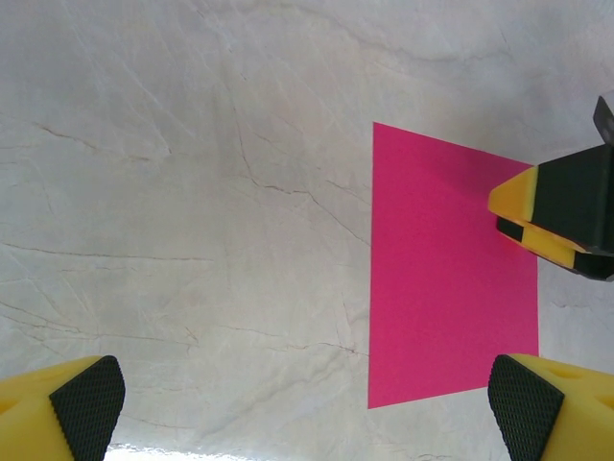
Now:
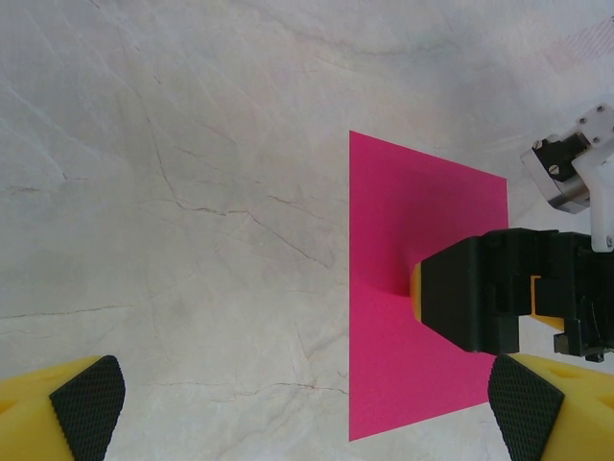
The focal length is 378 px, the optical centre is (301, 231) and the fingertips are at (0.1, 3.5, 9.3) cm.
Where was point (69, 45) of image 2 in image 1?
[180, 47]
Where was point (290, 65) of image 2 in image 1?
[352, 69]
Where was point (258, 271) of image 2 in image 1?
[314, 244]
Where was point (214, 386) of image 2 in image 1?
[271, 336]
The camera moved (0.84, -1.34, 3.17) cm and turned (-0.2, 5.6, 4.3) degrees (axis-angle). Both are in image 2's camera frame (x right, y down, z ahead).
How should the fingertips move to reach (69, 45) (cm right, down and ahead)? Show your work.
In image 1: (180, 47)
Lens distortion: small
Corrected for the turn = (180, 47) rotated by (0.2, -5.6, -4.3) degrees = (123, 50)
Parallax in x = 123 − 69 = 54 px
Pixels from centre = 123 − 301 = -178 px
Depth = (focal length × move right − pixels from centre × move ahead) / parallax = (378 × 0.84 − (-178) × 3.17) / 54 = (317.52 − (-564.26)) / 54 = 881.78 / 54 = 16.3 cm
Right of the camera = (x − centre x) × depth / focal length = (69 − 301) × 16.3 / 378 = -10.0 cm
Down from the camera = (y − centre y) × depth / focal length = (45 − 231) × 16.3 / 378 = -8.0 cm
From the fingertips = (right, down, depth) − fingertips = (-10.0, -8.0, 16.3) − (0.1, 3.5, 9.3) = (-10.1, -11.5, 7.0) cm
Is that point where the fingertips would close? no
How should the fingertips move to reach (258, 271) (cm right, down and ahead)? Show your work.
In image 1: (314, 244)
Lens distortion: small
Corrected for the turn = (314, 244) rotated by (0.2, -5.6, -4.3) degrees = (278, 243)
Parallax in y = 243 − 271 = -28 px
Pixels from centre = 243 − 231 = 12 px
Depth = (focal length × move down − pixels from centre × move ahead) / parallax = (378 × (-1.34) − 12 × 3.17) / (-28) = (-506.52 − 38.04) / (-28) = -544.56 / (-28) = 19.4 cm
Right of the camera = (x − centre x) × depth / focal length = (258 − 301) × 19.4 / 378 = -2.2 cm
Down from the camera = (y − centre y) × depth / focal length = (271 − 231) × 19.4 / 378 = 2.1 cm
From the fingertips = (right, down, depth) − fingertips = (-2.2, 2.1, 19.4) − (0.1, 3.5, 9.3) = (-2.3, -1.4, 10.1) cm
Is that point where the fingertips would close? no
